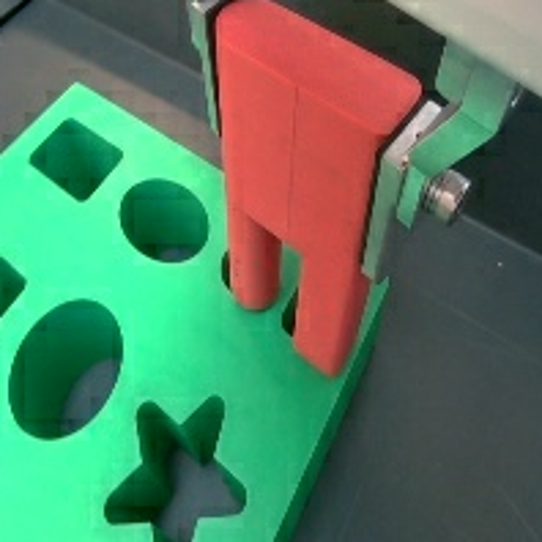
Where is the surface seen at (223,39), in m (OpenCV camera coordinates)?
(-0.014, -0.051, 0.125)

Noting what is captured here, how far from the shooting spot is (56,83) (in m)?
0.367

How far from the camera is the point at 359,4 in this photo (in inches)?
9.88

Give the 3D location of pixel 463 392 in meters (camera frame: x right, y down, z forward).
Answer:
(0.106, 0.050, 0.232)

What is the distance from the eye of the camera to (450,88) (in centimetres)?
9.3

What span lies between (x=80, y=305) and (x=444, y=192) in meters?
0.180

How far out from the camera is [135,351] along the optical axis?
0.199 meters

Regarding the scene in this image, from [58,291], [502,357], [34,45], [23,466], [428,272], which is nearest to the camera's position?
[23,466]

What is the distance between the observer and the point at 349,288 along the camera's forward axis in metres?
0.144

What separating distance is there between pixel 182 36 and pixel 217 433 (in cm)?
25.1

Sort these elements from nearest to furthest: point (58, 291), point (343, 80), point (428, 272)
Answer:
point (343, 80)
point (58, 291)
point (428, 272)

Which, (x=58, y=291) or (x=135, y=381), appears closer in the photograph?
(x=135, y=381)

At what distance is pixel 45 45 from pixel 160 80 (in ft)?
0.403

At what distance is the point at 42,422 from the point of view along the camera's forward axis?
21.8 cm

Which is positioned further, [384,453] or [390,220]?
[384,453]

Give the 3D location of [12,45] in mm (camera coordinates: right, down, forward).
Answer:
(-239, -157, 395)

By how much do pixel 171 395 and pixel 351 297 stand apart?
9.0 cm

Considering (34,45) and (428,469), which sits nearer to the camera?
(428,469)

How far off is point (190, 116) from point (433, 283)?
0.207 m

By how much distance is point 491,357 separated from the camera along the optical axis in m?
0.239

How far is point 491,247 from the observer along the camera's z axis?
0.885 feet

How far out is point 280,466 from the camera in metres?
0.174

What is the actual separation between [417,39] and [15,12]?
15.38 inches
